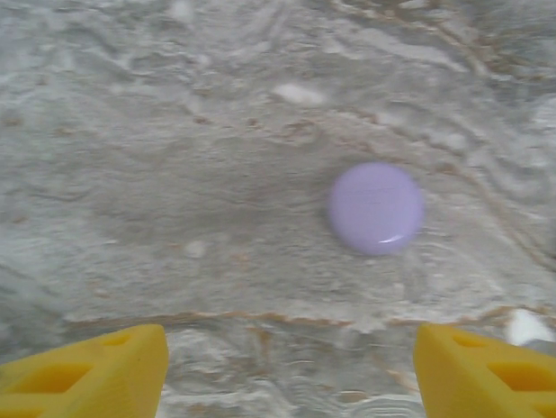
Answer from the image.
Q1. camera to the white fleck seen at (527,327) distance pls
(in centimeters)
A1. That's 17.3 cm.

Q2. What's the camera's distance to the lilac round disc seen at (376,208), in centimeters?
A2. It's roughly 17.8 cm from the lens.

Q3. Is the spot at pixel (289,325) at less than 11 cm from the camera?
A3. no

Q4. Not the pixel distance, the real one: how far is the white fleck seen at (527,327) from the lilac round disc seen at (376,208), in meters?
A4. Around 0.096 m.

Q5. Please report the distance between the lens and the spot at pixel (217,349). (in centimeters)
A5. 19.1 cm from the camera.

